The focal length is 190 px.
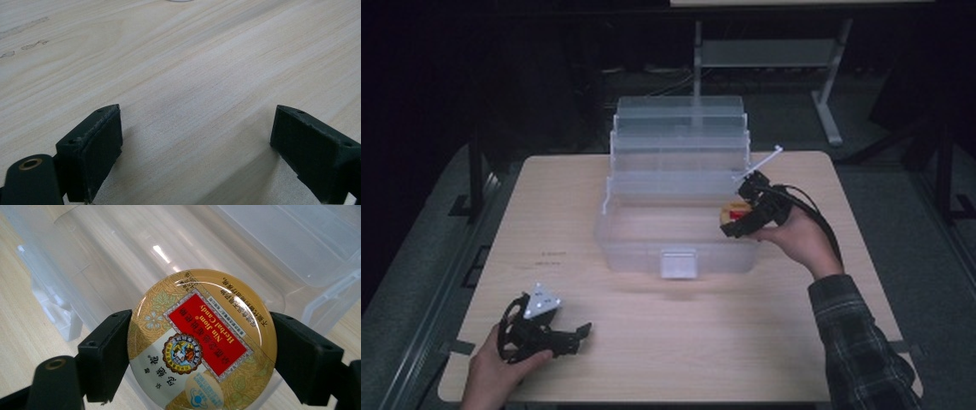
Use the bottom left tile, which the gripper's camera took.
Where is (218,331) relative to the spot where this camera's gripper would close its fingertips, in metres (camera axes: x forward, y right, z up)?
(-0.032, 0.008, -0.004)

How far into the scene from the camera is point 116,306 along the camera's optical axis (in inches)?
9.04

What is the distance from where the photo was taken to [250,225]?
0.870ft

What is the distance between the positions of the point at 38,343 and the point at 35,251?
12.9 centimetres

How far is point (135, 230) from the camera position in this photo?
0.857 feet

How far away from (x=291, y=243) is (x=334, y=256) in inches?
2.37

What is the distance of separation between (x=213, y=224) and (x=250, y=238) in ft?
0.18

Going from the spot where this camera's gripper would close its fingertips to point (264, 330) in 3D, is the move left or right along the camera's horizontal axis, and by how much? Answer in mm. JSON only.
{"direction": "right", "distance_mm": 28}

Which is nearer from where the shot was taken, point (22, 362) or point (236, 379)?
point (236, 379)

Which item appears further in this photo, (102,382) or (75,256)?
(75,256)

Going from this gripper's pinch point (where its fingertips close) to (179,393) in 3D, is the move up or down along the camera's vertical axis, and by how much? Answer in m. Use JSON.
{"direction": "down", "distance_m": 0.030}

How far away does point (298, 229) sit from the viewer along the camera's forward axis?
0.26 meters

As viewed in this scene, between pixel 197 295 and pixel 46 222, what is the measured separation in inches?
11.54

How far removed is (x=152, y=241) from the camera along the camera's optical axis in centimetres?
25.6

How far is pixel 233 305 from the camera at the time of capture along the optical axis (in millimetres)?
82

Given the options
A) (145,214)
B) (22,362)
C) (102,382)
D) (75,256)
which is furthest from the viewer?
(145,214)

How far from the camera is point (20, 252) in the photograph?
13.6 centimetres

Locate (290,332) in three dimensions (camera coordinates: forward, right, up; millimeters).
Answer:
(77, 46, -11)

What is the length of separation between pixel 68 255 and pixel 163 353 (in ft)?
0.79

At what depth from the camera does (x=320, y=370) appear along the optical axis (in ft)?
0.21

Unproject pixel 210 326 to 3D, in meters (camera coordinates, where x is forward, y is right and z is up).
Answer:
(0.081, 0.013, -0.008)

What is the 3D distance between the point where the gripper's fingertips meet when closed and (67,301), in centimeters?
8.9

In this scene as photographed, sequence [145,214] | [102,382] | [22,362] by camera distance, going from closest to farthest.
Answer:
1. [102,382]
2. [22,362]
3. [145,214]

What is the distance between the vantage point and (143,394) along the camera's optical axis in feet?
0.66

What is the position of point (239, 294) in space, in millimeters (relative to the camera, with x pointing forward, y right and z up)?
(82, 26, 6)

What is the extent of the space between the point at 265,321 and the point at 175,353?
42 millimetres

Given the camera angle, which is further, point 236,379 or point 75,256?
point 75,256
